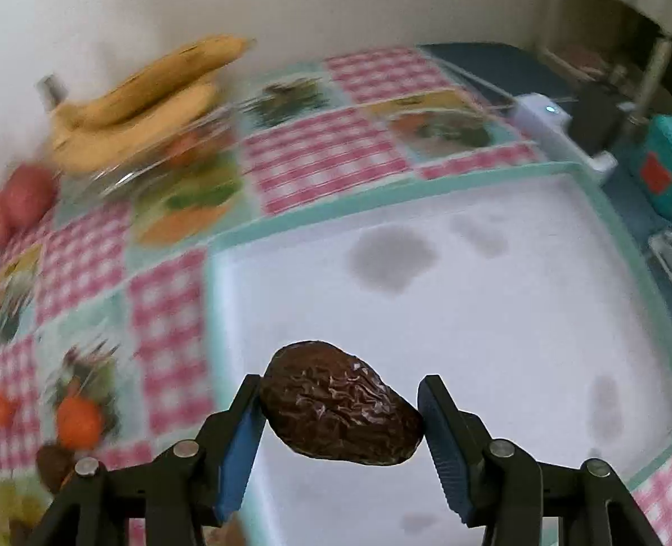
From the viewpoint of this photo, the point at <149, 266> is 9.5 in away.
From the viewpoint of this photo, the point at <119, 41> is 10.7 in away.
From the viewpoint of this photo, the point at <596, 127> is 8.5 in away.
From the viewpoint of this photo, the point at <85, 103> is 9.4 in away.
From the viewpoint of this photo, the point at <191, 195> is 10.8 in away.
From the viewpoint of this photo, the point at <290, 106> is 13.2 in away.
